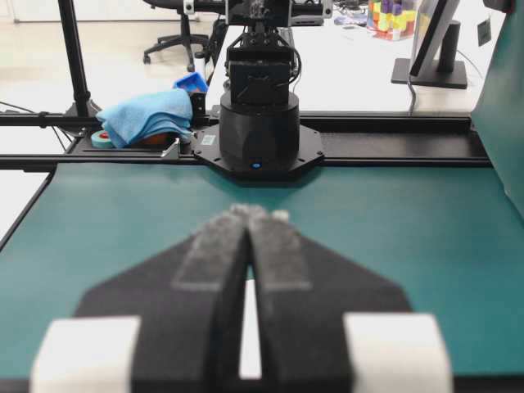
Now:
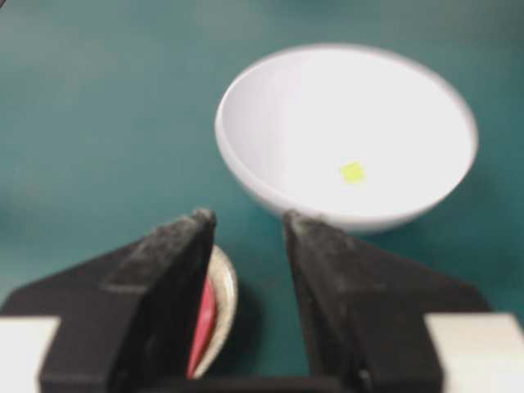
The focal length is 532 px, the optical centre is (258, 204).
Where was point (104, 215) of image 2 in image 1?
out of view
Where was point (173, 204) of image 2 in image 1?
out of view
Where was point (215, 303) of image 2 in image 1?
out of view
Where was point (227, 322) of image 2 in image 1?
out of view
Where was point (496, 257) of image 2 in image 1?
out of view
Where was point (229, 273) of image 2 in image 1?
out of view
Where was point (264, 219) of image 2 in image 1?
out of view
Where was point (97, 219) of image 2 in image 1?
out of view
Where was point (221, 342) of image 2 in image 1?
out of view
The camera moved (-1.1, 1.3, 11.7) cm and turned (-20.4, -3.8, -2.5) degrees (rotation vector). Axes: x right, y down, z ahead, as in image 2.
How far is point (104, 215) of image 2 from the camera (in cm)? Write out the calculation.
Match in image 1: out of view, so can't triangulate
Estimated depth ≈ 35.8 cm
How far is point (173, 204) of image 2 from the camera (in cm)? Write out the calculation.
Match in image 1: out of view, so can't triangulate
Estimated depth ≈ 36.5 cm
